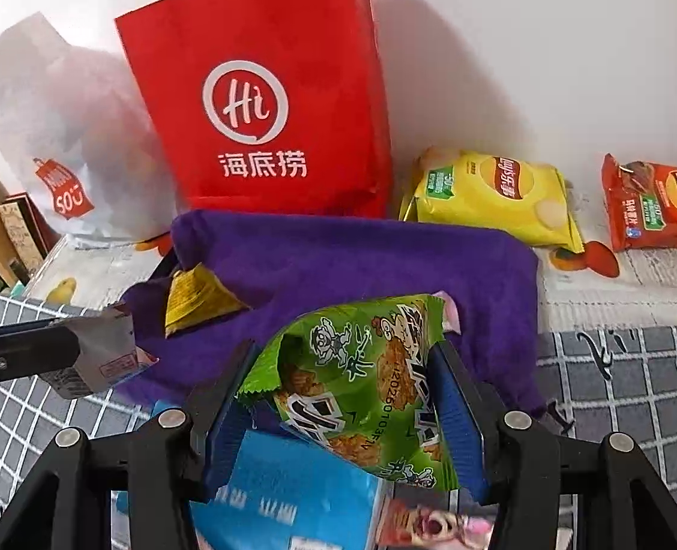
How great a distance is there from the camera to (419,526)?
179 millimetres

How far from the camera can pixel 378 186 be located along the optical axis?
1.106 ft

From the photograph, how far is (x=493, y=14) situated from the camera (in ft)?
0.94

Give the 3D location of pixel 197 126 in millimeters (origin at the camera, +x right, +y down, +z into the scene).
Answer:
(-139, -143, 322)

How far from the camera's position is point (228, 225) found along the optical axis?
384 millimetres

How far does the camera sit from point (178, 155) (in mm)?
354

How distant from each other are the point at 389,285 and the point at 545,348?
0.15 meters

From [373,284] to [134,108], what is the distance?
34.7cm

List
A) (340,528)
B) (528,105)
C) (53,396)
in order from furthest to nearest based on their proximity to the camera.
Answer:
(528,105), (53,396), (340,528)

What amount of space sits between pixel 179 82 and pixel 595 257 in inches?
17.54

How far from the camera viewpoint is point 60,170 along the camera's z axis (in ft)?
1.09

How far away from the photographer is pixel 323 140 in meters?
0.30

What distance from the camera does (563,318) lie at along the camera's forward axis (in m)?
0.27

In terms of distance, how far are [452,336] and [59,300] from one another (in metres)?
0.46

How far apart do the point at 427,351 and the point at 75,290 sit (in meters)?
0.46

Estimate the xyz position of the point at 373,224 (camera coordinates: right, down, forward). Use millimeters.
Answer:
(32, -47, 340)

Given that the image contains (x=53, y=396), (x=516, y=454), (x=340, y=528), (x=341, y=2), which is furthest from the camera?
(x=53, y=396)

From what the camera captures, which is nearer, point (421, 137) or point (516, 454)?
point (516, 454)

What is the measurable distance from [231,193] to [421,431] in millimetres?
337

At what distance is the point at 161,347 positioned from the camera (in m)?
0.31

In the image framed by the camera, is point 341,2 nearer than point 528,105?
Yes

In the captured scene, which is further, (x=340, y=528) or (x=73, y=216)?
(x=73, y=216)

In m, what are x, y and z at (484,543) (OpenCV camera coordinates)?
(0.085, 0.162, 0.165)
